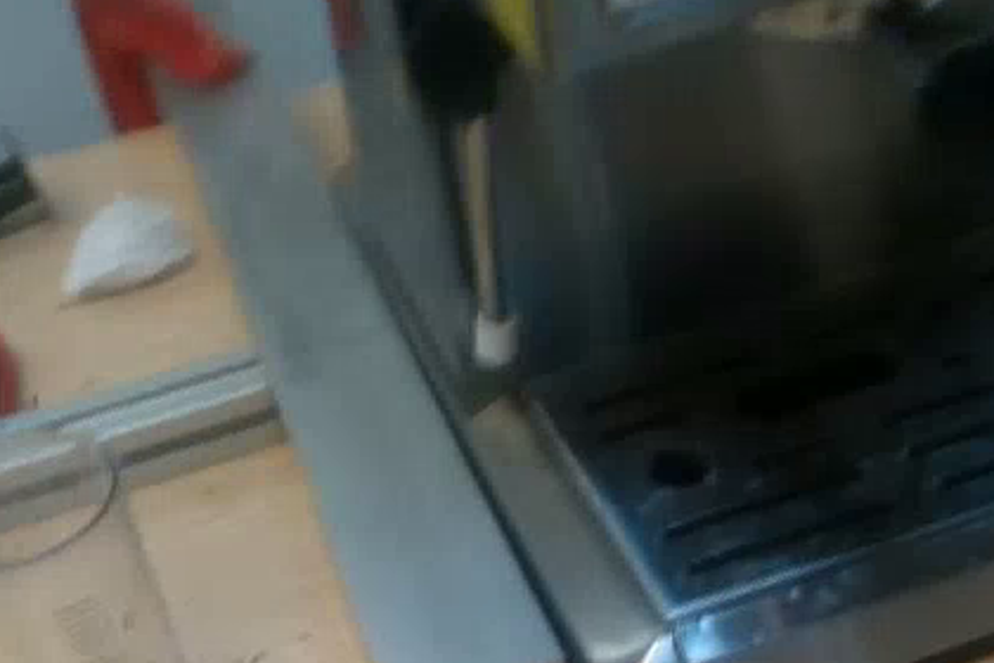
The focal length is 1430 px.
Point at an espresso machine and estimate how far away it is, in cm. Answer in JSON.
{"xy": [803, 183], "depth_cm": 46.0}
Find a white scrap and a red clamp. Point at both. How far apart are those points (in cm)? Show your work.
White scrap: pixel (126, 252), depth ≈ 62.2 cm
Red clamp: pixel (152, 31), depth ≈ 66.8 cm
Difference in the image plane ≈ 10.9 cm
Depth difference = 66.8 - 62.2 = 4.6 cm
Straight-line distance = √(difference in the image plane² + depth difference²) = √(10.9² + 4.6²) = 11.8 cm
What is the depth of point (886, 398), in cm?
44.6
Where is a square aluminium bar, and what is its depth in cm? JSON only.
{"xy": [377, 420], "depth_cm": 47.7}
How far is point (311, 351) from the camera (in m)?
0.508
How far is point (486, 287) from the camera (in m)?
0.437
